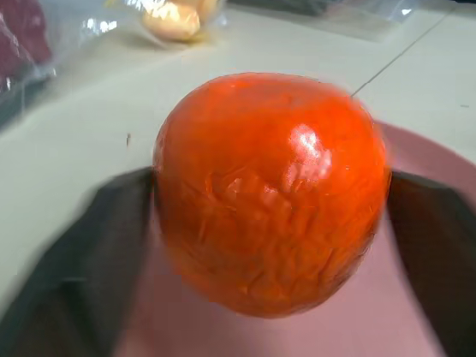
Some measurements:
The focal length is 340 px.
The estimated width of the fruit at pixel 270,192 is 2.4 inches.
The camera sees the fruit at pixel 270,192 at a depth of 2.9 inches.
